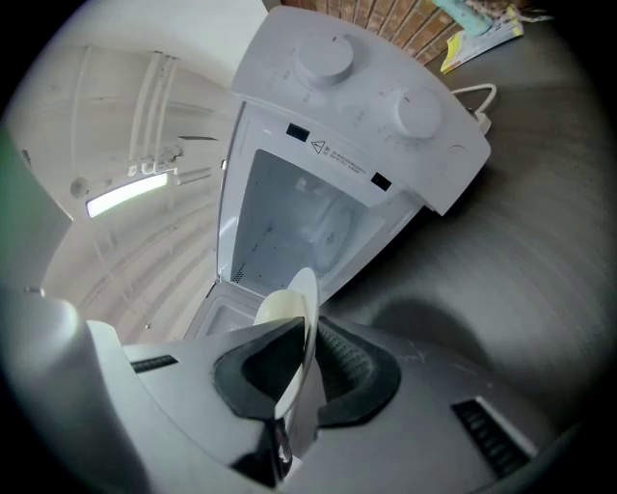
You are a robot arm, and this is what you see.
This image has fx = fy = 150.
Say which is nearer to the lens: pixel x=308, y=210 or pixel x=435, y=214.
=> pixel x=435, y=214
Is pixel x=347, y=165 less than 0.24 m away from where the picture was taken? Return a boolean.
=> true
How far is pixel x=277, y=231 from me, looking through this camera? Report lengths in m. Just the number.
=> 0.506
